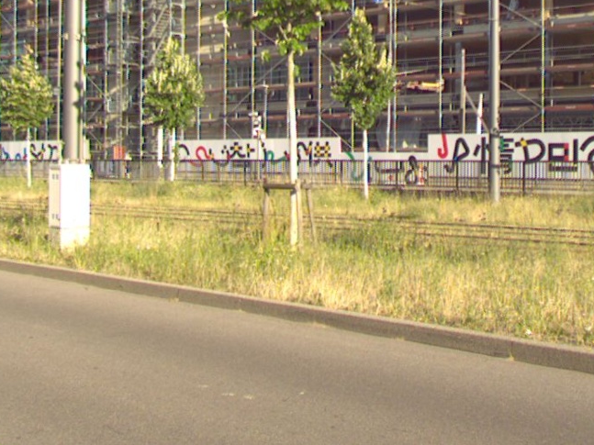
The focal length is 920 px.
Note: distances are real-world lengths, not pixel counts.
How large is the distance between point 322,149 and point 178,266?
44187 mm

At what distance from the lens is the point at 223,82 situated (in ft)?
208

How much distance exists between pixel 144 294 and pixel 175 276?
2.89 feet

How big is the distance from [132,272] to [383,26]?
46.3m

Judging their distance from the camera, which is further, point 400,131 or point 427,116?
point 400,131

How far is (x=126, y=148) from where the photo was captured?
6798cm

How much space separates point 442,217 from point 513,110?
2447 centimetres

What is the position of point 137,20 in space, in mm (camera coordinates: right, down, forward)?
(-11953, -14748, 68060)

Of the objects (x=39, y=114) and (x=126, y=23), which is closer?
(x=39, y=114)

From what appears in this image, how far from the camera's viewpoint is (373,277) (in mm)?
9616

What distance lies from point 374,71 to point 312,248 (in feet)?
60.1

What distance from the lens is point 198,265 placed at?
1143 cm

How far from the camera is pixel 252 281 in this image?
9516 mm

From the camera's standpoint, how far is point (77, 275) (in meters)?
10.8

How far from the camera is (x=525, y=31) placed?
46471 mm

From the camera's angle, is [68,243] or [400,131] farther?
[400,131]

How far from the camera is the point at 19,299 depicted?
971 centimetres

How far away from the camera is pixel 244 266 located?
1099 cm

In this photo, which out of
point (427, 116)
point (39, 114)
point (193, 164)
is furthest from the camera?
point (193, 164)

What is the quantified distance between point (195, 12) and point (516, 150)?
101 feet

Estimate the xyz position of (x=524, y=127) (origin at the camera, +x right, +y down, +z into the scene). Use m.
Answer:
(12.08, -4.86, 47.91)

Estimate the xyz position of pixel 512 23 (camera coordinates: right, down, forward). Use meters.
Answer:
(11.74, -10.51, 48.69)

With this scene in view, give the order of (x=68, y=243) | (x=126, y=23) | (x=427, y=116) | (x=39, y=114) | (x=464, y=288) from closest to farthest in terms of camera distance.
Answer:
(x=464, y=288), (x=68, y=243), (x=39, y=114), (x=427, y=116), (x=126, y=23)
